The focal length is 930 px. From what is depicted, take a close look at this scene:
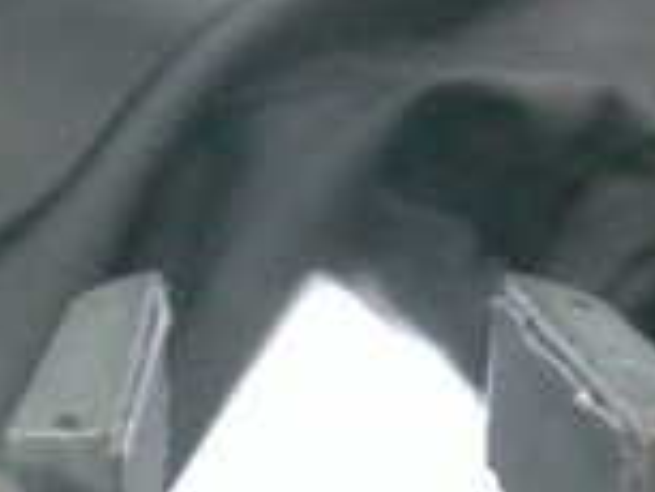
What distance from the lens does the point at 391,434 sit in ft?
0.470

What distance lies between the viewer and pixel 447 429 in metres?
0.145

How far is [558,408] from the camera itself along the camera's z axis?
8.5 cm

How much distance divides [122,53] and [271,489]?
0.086 m

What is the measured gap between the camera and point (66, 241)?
0.147 metres

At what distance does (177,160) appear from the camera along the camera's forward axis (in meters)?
0.162

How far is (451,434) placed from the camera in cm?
14.4

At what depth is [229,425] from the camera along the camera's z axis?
14.1 cm

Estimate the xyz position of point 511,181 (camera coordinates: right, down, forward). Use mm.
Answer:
(32, -11, 170)

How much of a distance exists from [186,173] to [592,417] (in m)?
0.100

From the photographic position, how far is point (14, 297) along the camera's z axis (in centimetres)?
14.0

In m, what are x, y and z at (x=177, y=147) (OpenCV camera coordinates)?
(-0.026, -0.017, 0.162)

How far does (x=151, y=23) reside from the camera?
0.174 m

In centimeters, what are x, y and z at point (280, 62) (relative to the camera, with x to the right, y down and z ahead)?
(-0.9, -3.4, 17.4)
